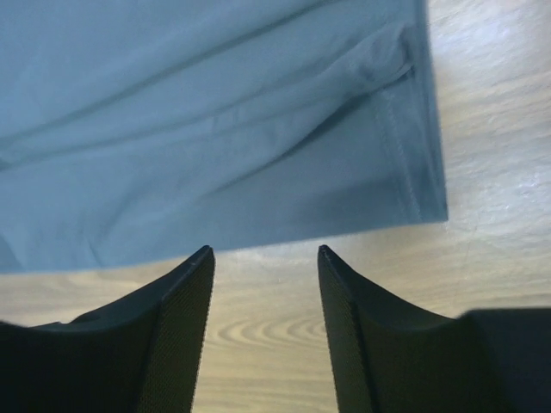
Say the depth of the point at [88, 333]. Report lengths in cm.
5.2 cm

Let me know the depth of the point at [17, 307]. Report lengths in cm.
36.4 cm

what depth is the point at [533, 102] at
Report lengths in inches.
6.0 in

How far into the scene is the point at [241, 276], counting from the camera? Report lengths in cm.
24.3 cm

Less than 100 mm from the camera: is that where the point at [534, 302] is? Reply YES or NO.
NO

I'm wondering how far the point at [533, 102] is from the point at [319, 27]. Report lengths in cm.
10.6 cm

